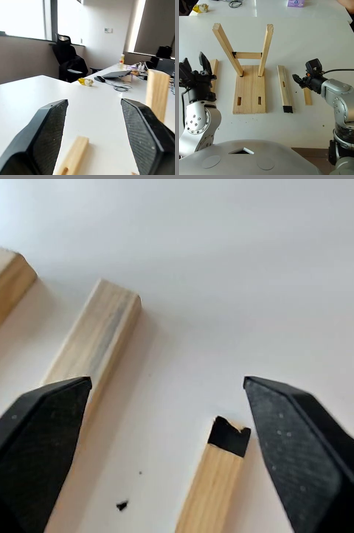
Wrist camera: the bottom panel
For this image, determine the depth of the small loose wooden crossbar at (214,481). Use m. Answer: Close to 0.134 m.
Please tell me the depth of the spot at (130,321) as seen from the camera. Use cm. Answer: 18.0 cm or so.
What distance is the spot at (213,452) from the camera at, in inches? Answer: I'd say 5.5 in.
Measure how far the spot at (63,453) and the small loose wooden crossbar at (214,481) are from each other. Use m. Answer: About 0.096 m.
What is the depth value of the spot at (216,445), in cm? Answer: That's 14.2 cm.
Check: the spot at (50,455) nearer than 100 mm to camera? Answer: Yes
